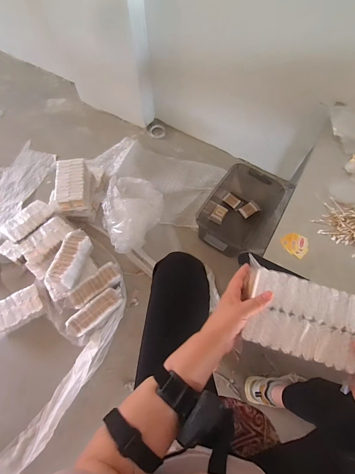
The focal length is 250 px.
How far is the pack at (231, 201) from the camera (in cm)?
122.8
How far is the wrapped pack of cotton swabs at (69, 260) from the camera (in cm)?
96.4
